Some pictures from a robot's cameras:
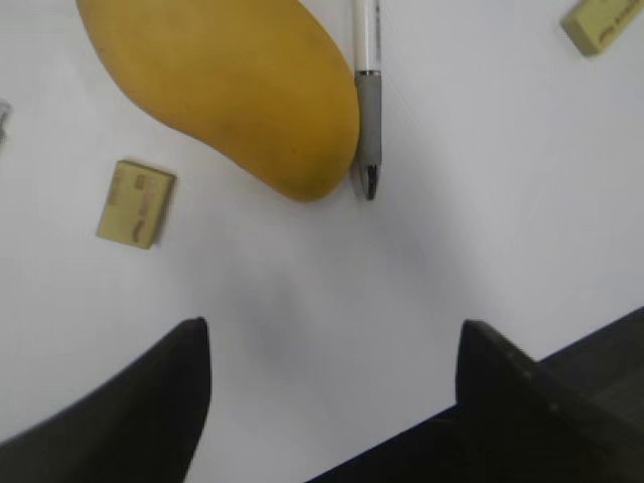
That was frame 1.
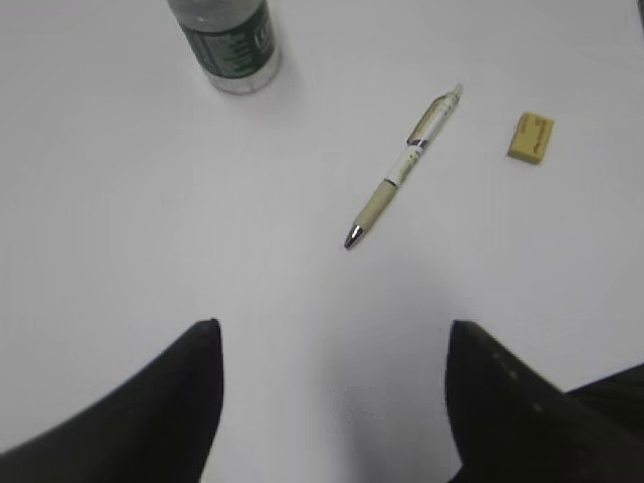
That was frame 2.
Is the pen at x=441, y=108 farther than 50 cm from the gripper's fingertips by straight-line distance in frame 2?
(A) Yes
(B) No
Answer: B
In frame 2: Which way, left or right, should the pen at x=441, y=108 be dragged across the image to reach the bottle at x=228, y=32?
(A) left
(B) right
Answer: A
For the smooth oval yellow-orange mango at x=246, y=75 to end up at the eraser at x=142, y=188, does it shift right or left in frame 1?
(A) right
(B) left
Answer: B
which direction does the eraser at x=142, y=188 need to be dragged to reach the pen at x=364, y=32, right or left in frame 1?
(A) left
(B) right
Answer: B
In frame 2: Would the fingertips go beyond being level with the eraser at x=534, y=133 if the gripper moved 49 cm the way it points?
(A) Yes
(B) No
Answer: A
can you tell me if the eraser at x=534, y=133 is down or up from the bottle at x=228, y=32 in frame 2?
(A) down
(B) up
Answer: A
